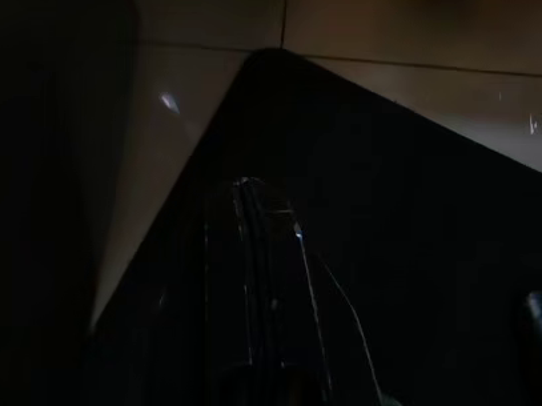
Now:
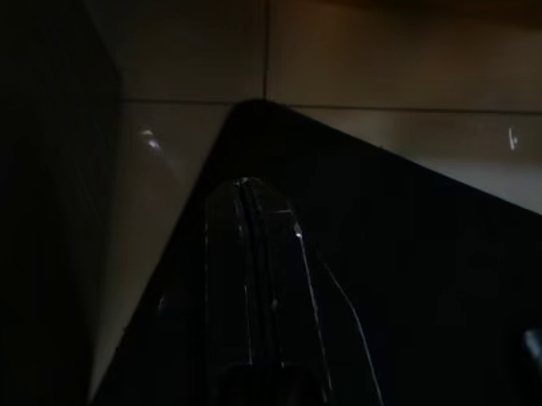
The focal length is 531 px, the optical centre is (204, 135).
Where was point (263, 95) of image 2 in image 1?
[280, 43]
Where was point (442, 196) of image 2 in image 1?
[454, 154]
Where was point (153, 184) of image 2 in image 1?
[165, 126]
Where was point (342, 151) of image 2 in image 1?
[357, 104]
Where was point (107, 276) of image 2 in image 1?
[115, 212]
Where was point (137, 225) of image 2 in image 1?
[147, 165]
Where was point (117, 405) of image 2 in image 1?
[119, 336]
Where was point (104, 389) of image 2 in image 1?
[106, 320]
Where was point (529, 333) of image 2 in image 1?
[531, 292]
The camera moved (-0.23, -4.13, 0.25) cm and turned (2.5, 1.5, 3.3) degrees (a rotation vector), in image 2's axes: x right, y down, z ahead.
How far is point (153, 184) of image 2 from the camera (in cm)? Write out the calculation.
Match in image 1: (165, 126)
Lens distortion: small
With the camera's turn undone = (165, 126) rotated by (-2.5, -1.5, -3.3) degrees = (151, 152)
Parallax in y = 152 - 184 = -32 px
Pixels from centre = 152 - 135 = 17 px
Depth = (focal length * move down - pixels from centre * move ahead) / parallax = (531 * (-4.13) - 17 * 0.25) / (-32) = (-2193.03 - 4.25) / (-32) = -2197.28 / (-32) = 68.7 cm
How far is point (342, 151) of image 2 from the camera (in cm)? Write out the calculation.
Match in image 1: (357, 104)
Lens distortion: small
With the camera's turn undone = (357, 104) rotated by (-2.5, -1.5, -3.3) degrees = (340, 119)
Parallax in y = 119 - 151 = -32 px
Pixels from centre = 119 - 135 = -16 px
Depth = (focal length * move down - pixels from centre * move ahead) / parallax = (531 * (-4.13) - (-16) * 0.25) / (-32) = (-2193.03 - (-4)) / (-32) = -2189.03 / (-32) = 68.4 cm
